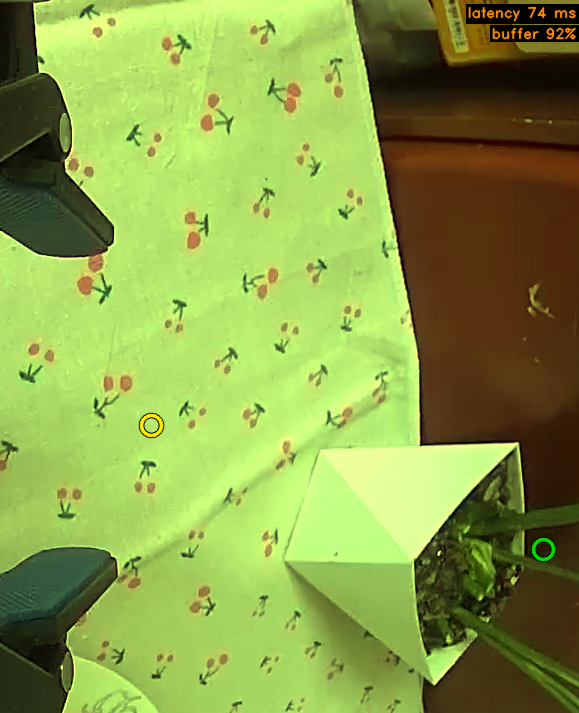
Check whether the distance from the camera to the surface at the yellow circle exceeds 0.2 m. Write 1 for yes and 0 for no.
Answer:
1
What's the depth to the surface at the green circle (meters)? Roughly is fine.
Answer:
About 0.35 m.
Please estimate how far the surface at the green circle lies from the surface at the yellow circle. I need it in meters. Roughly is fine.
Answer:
About 0.21 m.
